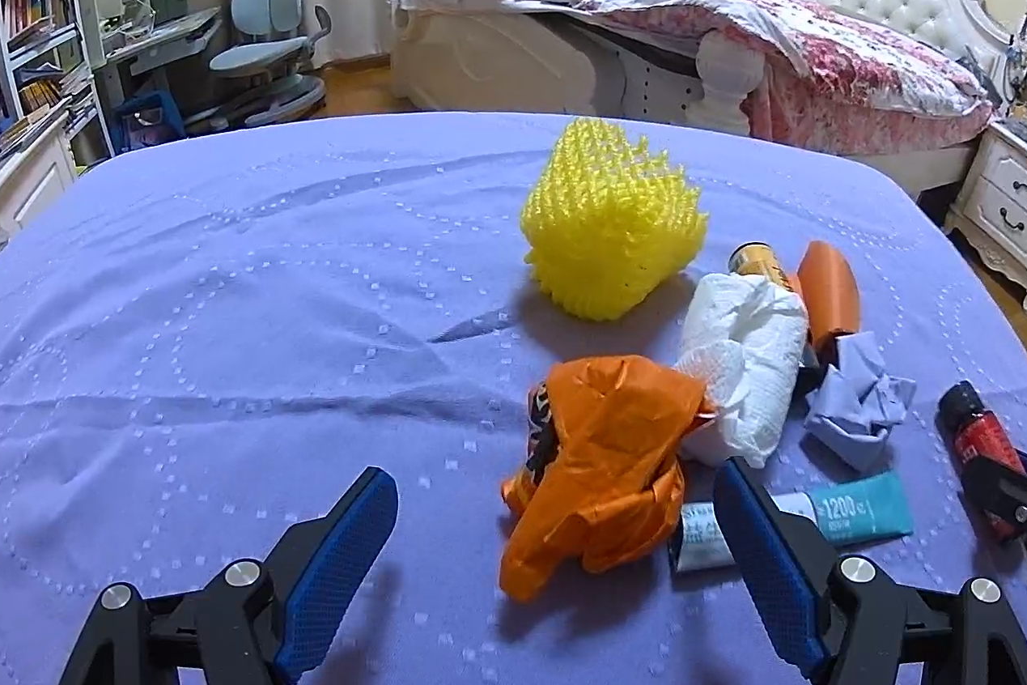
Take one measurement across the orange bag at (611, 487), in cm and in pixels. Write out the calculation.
True size ≈ 4.0 cm
Edges: (526, 463), (679, 507)
Size in pixels = sqrt((679 - 526)^2 + (507 - 463)^2) = 159 px
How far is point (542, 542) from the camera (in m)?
0.10
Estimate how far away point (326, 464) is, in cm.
14.1
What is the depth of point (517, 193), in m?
0.26
